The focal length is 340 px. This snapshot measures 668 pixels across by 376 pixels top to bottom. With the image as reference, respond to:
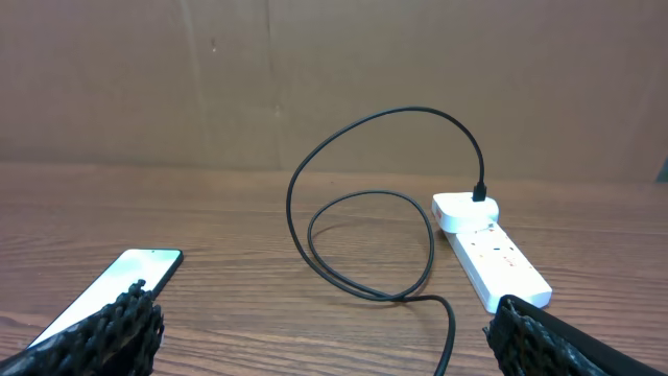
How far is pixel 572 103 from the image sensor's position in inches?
21.02

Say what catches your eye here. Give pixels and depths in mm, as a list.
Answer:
- phone [115, 284]: 359 mm

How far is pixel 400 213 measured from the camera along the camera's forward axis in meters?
0.49

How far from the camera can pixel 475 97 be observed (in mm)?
550

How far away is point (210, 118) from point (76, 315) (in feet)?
1.29

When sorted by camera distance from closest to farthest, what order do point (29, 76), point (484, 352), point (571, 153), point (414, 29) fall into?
point (484, 352), point (414, 29), point (571, 153), point (29, 76)

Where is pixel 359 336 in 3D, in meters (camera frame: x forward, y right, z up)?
(0.303, 0.026, -0.135)

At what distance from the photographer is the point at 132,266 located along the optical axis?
384 mm

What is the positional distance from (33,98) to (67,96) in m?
0.08

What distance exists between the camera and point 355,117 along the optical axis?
0.59 m

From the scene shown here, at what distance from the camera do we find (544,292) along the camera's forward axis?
12.35 inches

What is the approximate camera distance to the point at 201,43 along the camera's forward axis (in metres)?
0.57

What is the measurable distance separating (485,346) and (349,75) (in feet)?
1.42

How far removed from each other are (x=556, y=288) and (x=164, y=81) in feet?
2.18

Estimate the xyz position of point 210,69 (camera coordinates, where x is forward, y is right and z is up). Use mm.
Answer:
(586, -210, 203)

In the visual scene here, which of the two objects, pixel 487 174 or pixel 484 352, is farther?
pixel 487 174

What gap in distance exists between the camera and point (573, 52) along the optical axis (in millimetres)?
504

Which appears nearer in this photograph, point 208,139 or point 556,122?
point 556,122
